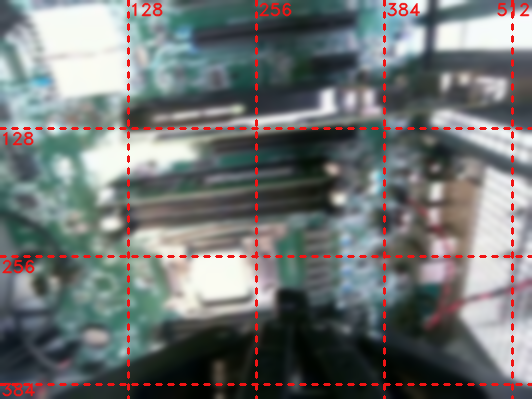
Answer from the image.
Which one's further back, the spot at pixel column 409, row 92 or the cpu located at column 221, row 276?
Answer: cpu located at column 221, row 276
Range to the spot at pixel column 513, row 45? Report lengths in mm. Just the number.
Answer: 129
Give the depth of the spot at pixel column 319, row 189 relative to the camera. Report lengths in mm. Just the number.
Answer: 219
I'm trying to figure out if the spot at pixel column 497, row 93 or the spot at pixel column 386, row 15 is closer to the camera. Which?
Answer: spot at pixel column 497, row 93
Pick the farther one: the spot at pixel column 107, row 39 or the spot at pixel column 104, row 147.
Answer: spot at pixel column 104, row 147
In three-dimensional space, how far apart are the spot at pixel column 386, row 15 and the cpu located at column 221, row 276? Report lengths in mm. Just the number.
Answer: 198
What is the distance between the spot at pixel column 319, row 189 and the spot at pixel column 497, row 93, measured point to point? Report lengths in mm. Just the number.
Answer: 110
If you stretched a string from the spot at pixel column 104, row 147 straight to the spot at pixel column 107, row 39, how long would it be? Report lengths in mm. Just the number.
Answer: 64
